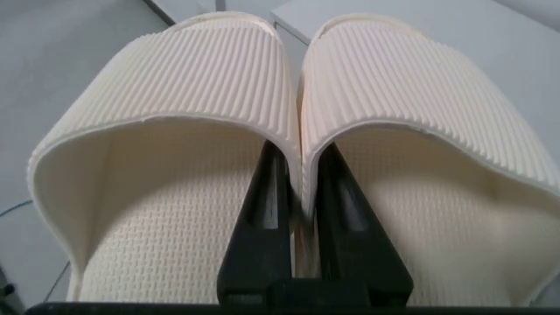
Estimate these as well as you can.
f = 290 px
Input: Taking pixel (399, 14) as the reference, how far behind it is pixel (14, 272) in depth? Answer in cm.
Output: 54.2 cm
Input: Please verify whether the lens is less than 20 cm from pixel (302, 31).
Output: No
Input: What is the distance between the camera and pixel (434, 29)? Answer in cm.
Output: 46.9 cm
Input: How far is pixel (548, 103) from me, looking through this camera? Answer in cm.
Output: 38.8 cm
